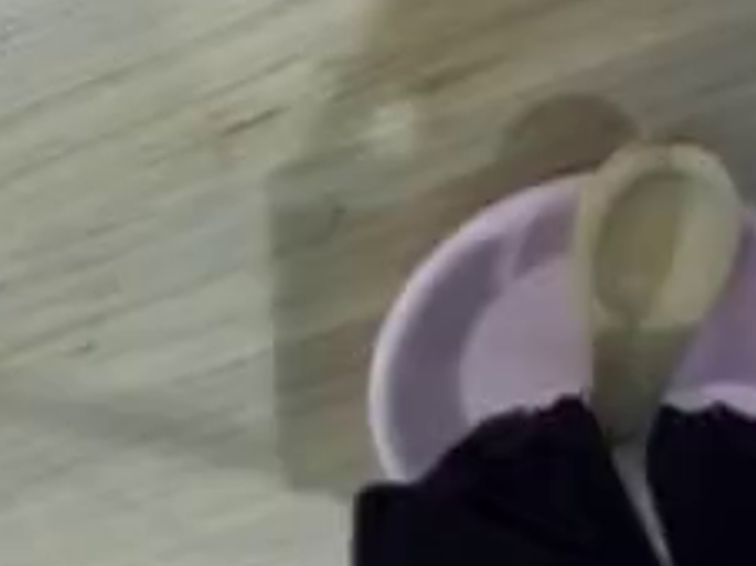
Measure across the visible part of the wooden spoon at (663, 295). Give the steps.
Actual size ≈ 2.2 cm
Edges: (575, 281), (713, 304)
Apparent size = √((713 − 575)² + (304 − 281)²) = 140 px
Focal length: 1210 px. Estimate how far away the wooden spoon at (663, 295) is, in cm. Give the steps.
Distance from the camera = focal length × actual size / apparent size = 1210 × 2.2 / 140 = 19.0 cm
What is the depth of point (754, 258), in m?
0.20
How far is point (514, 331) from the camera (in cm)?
21.1
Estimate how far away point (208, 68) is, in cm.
18.8
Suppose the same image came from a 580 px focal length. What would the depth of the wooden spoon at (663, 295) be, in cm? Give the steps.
Distance from the camera = focal length × actual size / apparent size = 580 × 2.2 / 140 = 9.1 cm
